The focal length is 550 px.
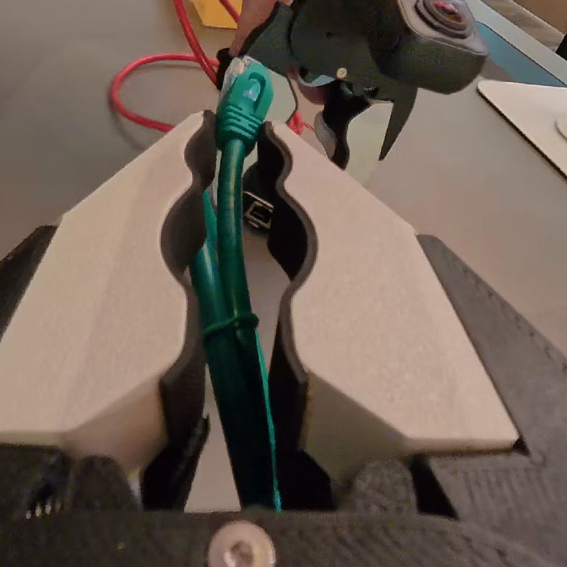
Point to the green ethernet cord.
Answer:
(232,161)

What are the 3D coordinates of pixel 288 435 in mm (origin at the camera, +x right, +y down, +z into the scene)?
(0, 20, 85)

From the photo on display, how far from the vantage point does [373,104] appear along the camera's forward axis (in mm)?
309

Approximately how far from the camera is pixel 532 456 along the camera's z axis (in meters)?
0.07

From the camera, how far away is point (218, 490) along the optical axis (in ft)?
0.80

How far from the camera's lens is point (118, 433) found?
0.07 metres

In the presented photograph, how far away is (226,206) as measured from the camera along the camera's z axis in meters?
0.12

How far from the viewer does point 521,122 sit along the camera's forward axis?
544mm

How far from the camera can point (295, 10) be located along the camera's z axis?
26.2 cm

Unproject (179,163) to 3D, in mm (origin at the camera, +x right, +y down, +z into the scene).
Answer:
(-21, -25, 108)

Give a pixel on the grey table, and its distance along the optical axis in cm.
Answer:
(21, 18), 45.1 cm

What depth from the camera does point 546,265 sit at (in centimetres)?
40.2
